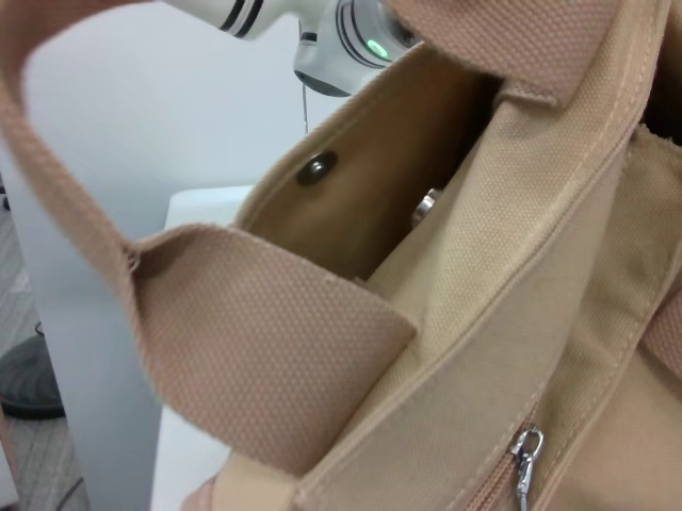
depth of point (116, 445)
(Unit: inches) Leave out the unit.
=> 41.7
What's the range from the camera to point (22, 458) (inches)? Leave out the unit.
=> 57.7
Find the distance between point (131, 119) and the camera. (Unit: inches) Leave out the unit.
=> 32.1
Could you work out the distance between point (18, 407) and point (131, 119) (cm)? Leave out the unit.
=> 104.3
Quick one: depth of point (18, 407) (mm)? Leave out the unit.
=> 1553
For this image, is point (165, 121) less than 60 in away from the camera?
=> Yes
